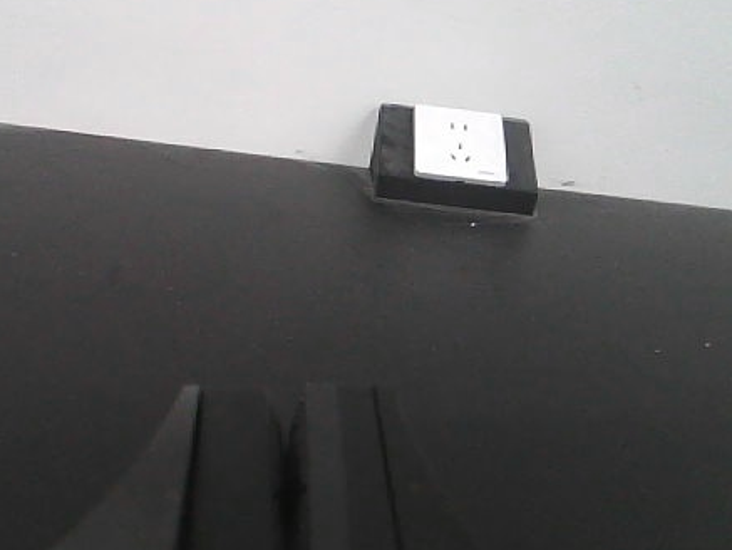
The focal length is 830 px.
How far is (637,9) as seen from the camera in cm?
79.5

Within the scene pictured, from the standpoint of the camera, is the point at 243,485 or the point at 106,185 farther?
the point at 106,185

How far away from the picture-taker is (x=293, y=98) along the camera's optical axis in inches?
31.76

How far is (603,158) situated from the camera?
0.859 m

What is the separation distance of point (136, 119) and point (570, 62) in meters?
0.427

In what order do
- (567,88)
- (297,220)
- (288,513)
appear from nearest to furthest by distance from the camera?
(288,513)
(297,220)
(567,88)

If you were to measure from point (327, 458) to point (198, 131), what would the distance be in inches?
29.61

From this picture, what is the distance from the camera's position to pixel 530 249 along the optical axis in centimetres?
70.6

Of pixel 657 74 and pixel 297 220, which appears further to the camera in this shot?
pixel 657 74

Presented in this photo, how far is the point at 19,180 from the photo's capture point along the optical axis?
0.668m

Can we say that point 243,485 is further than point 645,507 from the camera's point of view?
No

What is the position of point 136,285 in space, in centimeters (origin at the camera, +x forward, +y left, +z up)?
(53.4, 15.1, -0.7)

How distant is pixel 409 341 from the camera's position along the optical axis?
529 mm

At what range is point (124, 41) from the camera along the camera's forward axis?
0.770 m

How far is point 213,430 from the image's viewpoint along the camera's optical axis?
106 mm

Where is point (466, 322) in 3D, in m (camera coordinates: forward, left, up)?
(0.566, -0.067, -0.032)

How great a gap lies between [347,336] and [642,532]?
0.198 meters

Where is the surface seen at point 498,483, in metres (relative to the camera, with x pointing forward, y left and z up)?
(0.416, -0.063, -0.101)

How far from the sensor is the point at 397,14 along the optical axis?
0.779 meters

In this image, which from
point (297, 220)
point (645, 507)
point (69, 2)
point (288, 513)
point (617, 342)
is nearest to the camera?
point (288, 513)

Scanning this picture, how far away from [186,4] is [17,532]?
1.843 feet

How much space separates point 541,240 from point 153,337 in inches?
14.75

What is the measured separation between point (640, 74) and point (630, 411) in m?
0.438
